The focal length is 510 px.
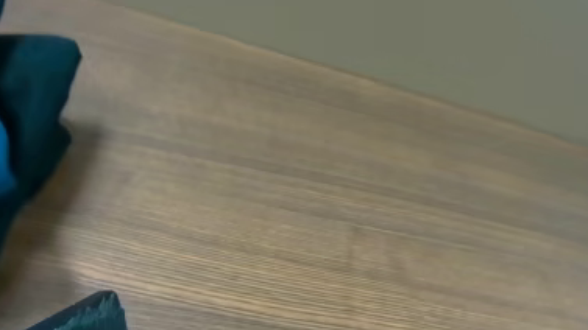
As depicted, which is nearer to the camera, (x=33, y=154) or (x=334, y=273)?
(x=33, y=154)

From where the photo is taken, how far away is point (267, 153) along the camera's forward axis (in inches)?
17.31

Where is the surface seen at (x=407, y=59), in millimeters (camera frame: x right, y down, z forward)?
(139, -128, 597)

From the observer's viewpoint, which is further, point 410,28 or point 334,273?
point 410,28

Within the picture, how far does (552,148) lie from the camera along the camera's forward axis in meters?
0.601

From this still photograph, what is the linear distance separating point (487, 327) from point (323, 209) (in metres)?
0.147

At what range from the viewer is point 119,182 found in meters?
0.370

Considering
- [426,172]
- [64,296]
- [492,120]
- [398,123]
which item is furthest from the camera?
[492,120]

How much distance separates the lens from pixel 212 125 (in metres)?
0.455

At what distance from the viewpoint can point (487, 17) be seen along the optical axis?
1.821 ft

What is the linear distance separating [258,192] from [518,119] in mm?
405

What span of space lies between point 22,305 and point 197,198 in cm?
12.5

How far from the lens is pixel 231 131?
1.485 ft

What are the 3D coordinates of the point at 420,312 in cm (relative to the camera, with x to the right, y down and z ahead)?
(8.5, 9.9, 33.5)

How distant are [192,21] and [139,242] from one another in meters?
0.342

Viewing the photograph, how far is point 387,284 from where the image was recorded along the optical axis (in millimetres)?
350

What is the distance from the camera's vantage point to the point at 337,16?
22.63 inches

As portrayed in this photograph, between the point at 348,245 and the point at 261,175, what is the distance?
0.305 feet

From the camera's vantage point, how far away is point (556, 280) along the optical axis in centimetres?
39.3

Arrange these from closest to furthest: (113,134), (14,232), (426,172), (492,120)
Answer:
(14,232), (113,134), (426,172), (492,120)

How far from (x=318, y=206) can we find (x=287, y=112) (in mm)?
137

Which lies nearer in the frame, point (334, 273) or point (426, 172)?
point (334, 273)

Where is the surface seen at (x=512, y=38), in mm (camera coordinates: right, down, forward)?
(260, -152, 566)
